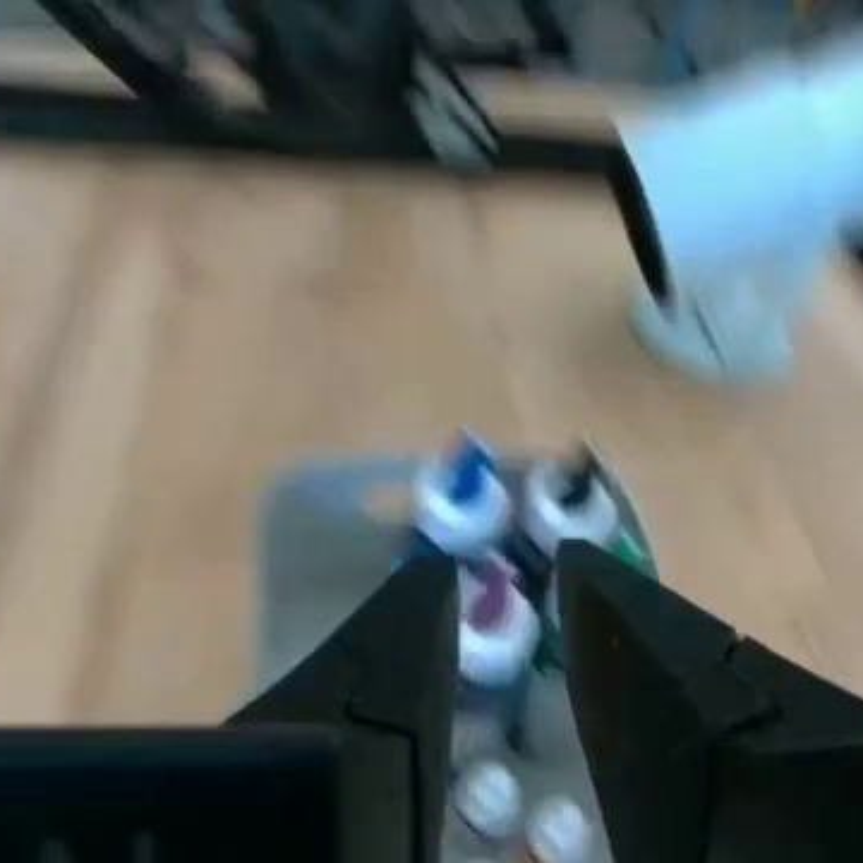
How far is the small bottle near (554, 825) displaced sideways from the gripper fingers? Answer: 3.2 cm to the right.
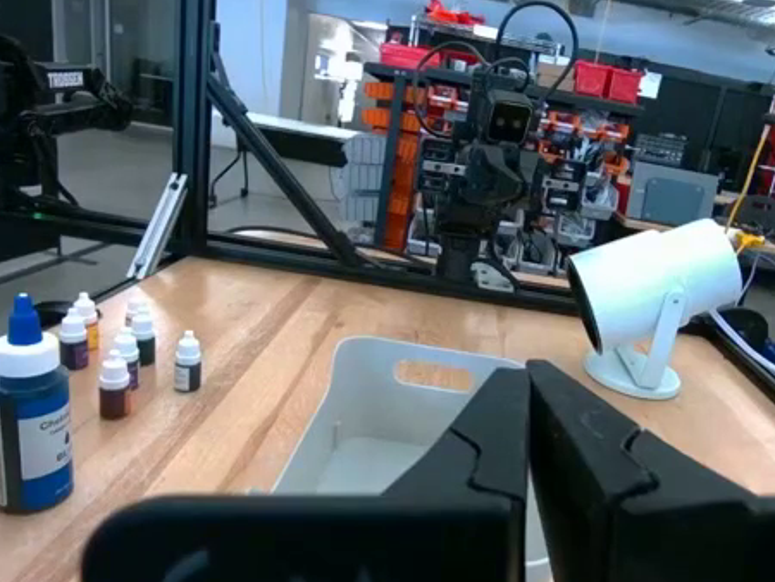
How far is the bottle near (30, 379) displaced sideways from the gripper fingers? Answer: 23.5 cm to the left.
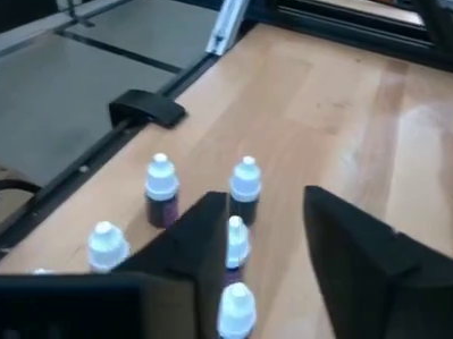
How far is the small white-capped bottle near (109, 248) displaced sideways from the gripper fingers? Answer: 6.3 cm to the left.
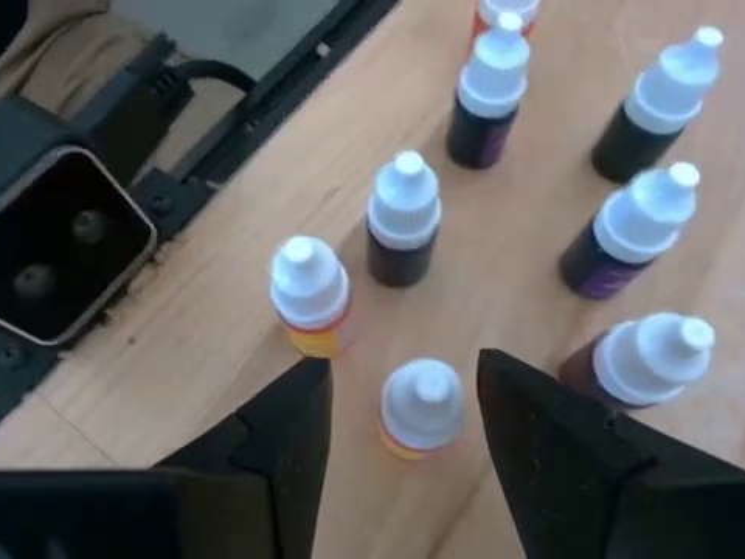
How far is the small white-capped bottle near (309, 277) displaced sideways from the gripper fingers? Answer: 2.0 cm to the left.
